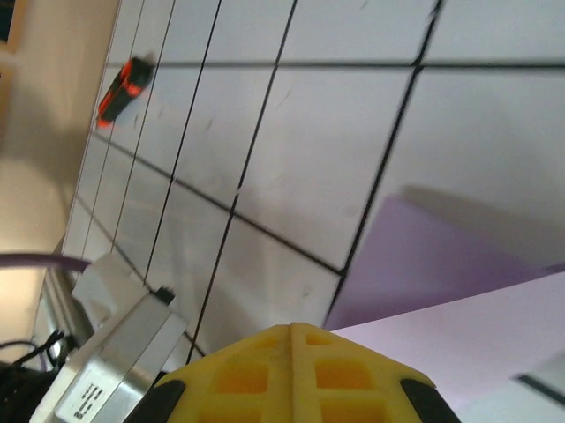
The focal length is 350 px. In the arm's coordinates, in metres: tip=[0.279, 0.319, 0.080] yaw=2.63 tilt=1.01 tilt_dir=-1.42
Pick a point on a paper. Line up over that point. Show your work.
Paper: at (441, 274)
Spot straight below the gripper: (409, 330)
Gap right in the picture ~ 0.016 m
Gap up in the picture ~ 0.021 m
Picture right, in the arm's axes = (cos(yaw), sin(yaw)) = (cos(2.63), sin(2.63)) = (-0.872, 0.490)
Picture up, in the arm's axes = (-sin(yaw), cos(yaw)) = (-0.490, -0.872)
Move = gap right * picture right + gap up * picture up = 0.016 * (-0.872, 0.490) + 0.021 * (-0.490, -0.872) = (-0.024, -0.010) m
Target = tip + move = (0.279, 0.319) + (-0.024, -0.010) = (0.255, 0.309) m
Distance to move = sqrt((-0.024)**2 + (-0.010)**2) = 0.026 m
Already lined up (within 0.02 m)? 0.026 >= 0.02, so no
